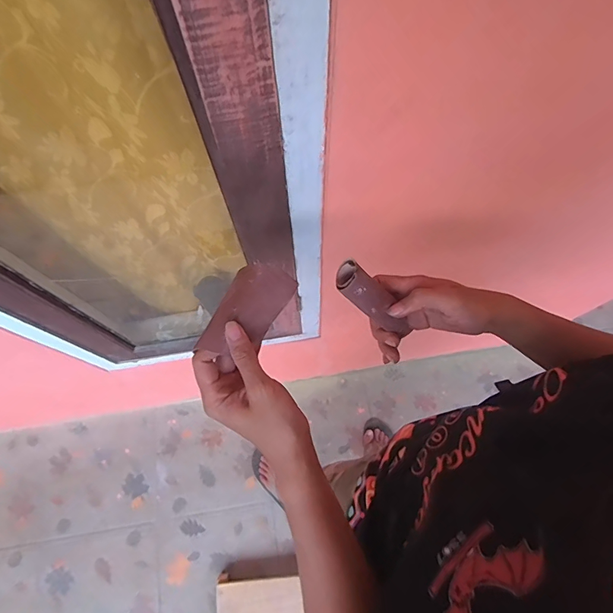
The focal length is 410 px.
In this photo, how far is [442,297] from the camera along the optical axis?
0.395 metres

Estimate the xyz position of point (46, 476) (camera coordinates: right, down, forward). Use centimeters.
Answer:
(-91.4, 59.7, 144.0)

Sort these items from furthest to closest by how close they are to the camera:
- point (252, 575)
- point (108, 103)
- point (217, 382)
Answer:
point (252, 575)
point (108, 103)
point (217, 382)

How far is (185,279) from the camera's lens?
3.001 ft

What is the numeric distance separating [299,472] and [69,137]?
1.598 feet

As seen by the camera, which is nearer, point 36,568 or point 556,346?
point 556,346

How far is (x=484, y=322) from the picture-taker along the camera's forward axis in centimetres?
41.0

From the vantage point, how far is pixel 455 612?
0.778ft

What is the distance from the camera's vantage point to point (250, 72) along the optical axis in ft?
1.037

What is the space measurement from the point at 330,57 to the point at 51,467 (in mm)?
1643

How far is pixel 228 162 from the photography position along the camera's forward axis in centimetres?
40.5

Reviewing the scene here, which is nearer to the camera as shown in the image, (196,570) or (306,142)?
(306,142)

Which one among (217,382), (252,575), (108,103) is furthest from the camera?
(252,575)

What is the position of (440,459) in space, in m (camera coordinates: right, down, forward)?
(0.127, 0.145, 0.388)

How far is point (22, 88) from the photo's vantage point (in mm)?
445

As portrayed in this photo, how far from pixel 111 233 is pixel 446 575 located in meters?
0.677

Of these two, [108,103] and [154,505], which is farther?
[154,505]

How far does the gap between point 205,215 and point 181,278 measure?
1.004 feet

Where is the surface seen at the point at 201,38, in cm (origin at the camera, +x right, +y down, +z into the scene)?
(-7.3, -18.7, 28.6)

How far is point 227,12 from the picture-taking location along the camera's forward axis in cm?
27.2

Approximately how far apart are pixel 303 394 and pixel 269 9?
52.10 inches

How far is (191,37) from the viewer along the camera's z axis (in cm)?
28.4

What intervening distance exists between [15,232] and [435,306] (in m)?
0.672
